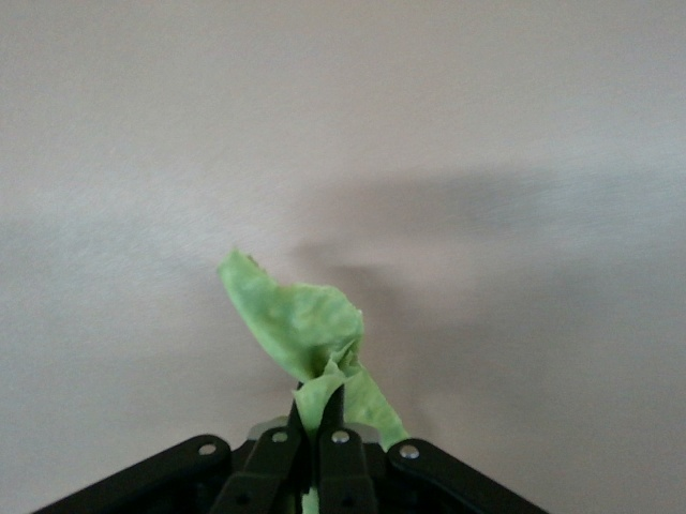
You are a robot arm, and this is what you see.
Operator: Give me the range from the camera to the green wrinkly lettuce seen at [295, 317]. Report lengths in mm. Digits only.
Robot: 157
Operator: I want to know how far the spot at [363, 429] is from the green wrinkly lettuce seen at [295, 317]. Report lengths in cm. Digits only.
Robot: 4.7
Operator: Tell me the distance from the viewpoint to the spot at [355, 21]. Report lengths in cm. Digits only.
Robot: 19.6
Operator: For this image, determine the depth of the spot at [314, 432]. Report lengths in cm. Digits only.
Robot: 13.1
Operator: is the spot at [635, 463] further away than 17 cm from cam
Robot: Yes
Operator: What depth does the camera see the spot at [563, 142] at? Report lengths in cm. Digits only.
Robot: 20.2
